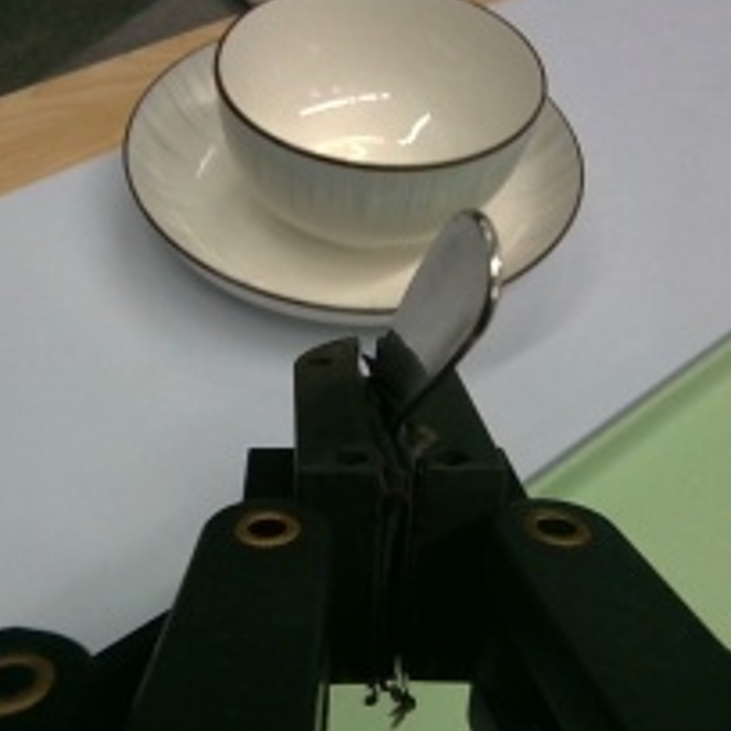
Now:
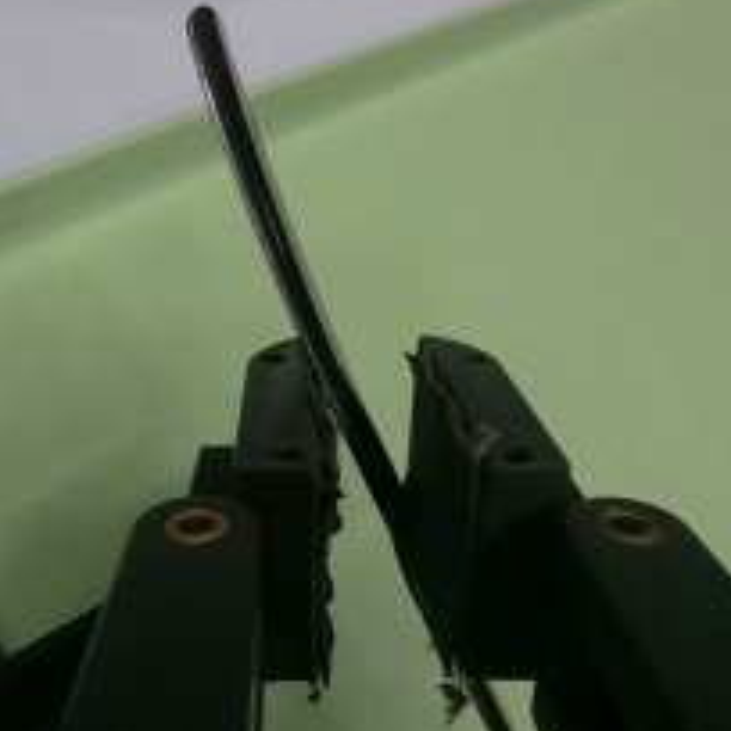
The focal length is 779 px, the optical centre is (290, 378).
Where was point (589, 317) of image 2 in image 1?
out of view
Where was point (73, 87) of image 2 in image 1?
hidden
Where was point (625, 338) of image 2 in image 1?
out of view
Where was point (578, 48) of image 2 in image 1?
out of view
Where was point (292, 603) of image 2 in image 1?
on the gripper
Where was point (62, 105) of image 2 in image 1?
hidden
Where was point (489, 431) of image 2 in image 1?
on the gripper
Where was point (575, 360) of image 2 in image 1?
out of view
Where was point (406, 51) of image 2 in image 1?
[628, 423]
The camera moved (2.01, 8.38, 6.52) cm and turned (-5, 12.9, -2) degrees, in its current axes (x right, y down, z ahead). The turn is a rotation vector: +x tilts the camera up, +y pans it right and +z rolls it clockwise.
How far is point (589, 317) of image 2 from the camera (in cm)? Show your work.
Same point in image 1: out of view, so can't triangulate
Depth: about 18.9 cm
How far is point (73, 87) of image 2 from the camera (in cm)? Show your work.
Same point in image 1: hidden, so can't triangulate
Depth: about 19.2 cm
